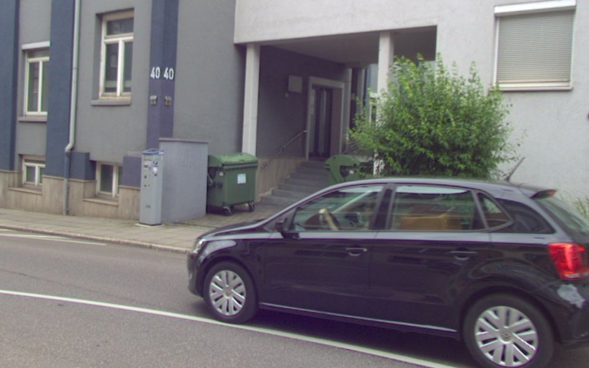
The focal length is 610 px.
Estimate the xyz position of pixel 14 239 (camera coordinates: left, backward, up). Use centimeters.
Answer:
(573, -1194, -112)

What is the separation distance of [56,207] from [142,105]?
4148 mm

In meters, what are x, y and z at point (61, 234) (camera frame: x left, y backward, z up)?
(5.01, -12.68, -1.07)

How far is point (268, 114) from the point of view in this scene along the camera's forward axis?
57.6 feet

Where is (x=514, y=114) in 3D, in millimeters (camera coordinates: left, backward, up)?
(-4142, -12110, 1306)

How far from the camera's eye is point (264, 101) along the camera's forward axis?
1734 cm

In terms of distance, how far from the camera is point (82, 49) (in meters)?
15.7

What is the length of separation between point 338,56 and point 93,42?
763 centimetres

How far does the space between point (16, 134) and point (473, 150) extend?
1366cm

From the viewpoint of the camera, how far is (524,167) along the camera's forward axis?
39.7 feet

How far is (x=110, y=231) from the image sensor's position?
42.6 ft

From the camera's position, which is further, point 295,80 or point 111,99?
point 295,80

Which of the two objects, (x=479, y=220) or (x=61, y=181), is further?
(x=61, y=181)

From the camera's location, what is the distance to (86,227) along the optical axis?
45.0 ft

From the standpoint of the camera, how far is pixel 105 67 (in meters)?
15.7

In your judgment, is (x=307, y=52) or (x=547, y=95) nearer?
(x=547, y=95)

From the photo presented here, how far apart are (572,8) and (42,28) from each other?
13.4 meters

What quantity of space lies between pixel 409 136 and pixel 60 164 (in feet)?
33.4

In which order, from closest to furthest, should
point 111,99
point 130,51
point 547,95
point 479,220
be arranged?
1. point 479,220
2. point 547,95
3. point 111,99
4. point 130,51

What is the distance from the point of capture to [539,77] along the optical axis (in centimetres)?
1203

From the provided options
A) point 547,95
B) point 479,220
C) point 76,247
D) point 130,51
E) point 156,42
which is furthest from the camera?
point 130,51

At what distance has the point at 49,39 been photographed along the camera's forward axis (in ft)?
54.4

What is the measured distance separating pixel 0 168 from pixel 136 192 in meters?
6.43
